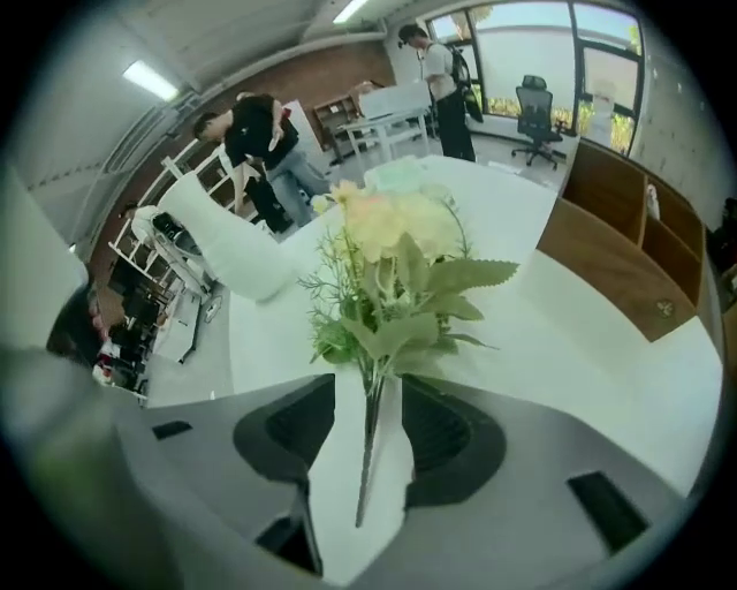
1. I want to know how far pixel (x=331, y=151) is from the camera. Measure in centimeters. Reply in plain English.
Pixel (x=331, y=151) sits 304.3 cm from the camera.
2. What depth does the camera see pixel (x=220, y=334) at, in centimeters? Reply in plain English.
From the viewpoint of this photo, pixel (x=220, y=334) is 150.0 cm away.
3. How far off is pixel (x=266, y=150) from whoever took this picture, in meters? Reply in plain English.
Pixel (x=266, y=150) has a depth from the camera of 1.056 m.
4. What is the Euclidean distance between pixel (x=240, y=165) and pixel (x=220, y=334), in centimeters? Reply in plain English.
Straight-line distance, pixel (x=240, y=165) to pixel (x=220, y=334): 165.5 cm.
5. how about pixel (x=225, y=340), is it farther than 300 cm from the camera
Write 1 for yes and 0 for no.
0
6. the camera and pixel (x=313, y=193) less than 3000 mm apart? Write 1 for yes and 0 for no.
1
